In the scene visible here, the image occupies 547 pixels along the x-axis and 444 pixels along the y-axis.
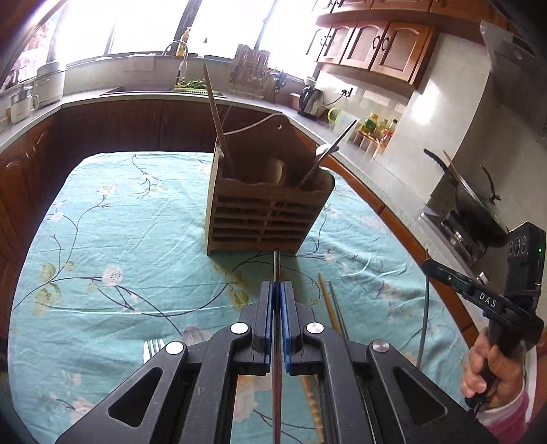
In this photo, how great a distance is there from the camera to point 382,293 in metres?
0.357

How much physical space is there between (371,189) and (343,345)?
0.745 meters

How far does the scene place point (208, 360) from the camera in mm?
60

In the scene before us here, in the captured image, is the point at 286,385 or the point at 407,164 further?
the point at 407,164

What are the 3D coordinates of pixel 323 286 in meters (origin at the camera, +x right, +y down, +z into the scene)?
(0.083, 0.088, 0.344)

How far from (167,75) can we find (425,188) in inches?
73.78

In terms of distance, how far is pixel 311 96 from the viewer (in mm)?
1387

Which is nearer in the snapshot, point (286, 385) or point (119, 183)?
point (286, 385)

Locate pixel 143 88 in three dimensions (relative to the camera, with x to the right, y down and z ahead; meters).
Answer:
(-1.006, -1.113, 1.166)

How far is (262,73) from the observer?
4.633 ft

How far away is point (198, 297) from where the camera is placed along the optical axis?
0.260 m

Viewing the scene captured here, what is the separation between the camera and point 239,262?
1.068 ft

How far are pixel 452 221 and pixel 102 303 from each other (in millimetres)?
1010

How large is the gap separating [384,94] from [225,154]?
1.559 m

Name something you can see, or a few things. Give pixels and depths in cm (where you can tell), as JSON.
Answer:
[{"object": "floral tablecloth", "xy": [103, 239], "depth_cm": 26.1}, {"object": "metal chopstick", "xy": [277, 270]}, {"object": "fork", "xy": [152, 347], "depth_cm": 19.5}, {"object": "wooden utensil holder", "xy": [263, 219], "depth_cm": 29.5}]

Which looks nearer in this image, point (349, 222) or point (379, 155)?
point (349, 222)

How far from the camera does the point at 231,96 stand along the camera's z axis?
4.175 feet

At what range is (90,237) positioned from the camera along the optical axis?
0.251 meters
